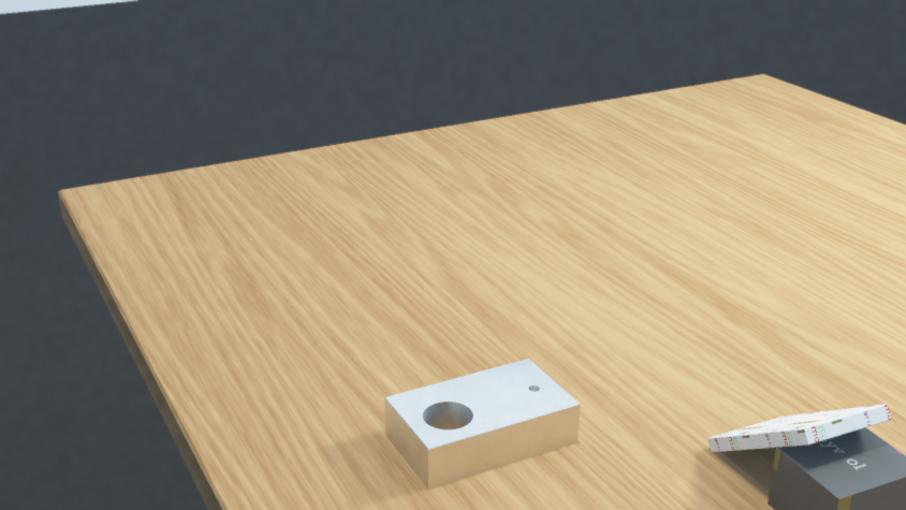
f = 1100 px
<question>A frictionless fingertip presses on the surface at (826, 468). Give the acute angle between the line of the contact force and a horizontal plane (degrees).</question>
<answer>90°.</answer>
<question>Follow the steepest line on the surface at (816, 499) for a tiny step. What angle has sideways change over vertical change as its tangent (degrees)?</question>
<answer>0°.</answer>
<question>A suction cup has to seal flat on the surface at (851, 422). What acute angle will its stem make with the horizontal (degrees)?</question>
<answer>36°.</answer>
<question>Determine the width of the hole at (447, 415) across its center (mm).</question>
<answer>30 mm.</answer>
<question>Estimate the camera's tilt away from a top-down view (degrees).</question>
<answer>65°.</answer>
